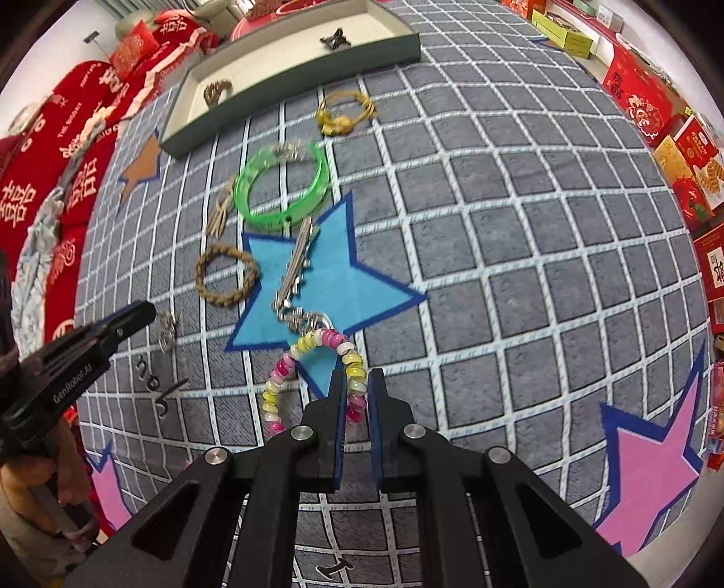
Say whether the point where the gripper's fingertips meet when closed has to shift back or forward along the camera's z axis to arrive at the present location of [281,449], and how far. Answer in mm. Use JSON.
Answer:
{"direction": "back", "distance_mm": 65}

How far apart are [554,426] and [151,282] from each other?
339 millimetres

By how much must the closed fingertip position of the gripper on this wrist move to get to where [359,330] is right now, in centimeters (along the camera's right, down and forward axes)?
(0.2, -2.4, 3.2)

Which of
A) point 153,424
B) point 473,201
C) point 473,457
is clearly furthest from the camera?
point 153,424

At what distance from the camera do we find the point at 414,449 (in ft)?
0.217

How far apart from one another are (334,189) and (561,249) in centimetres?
15.8

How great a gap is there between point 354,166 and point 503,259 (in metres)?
0.118

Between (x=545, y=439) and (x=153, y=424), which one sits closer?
(x=545, y=439)

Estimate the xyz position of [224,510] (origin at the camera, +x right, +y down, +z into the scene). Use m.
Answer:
(-0.031, 0.048, 0.048)

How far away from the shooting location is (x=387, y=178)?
0.172 metres

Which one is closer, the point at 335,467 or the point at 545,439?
the point at 335,467

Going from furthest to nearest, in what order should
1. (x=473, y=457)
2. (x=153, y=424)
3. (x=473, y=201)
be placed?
1. (x=153, y=424)
2. (x=473, y=201)
3. (x=473, y=457)

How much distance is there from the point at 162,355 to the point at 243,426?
0.335 ft

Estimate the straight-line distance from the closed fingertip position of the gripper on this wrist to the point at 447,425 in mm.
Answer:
59

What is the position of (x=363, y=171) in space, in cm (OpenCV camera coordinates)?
(0.6, -9.6, 17.7)

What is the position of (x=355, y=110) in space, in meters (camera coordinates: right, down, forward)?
(0.001, -0.166, 0.189)

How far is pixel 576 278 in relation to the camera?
0.438ft

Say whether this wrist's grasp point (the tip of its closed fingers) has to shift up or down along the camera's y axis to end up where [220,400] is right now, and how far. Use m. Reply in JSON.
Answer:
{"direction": "down", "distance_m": 0.029}

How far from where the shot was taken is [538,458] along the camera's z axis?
4.80 inches

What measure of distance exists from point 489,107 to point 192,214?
0.274 m

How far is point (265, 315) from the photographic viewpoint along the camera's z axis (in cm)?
17.7

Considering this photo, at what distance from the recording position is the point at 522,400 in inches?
5.18

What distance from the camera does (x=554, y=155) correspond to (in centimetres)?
14.6

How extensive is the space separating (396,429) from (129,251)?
326mm

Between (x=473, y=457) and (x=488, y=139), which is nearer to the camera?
(x=473, y=457)

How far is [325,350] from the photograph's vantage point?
0.164 metres

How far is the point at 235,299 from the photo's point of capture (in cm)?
18.1
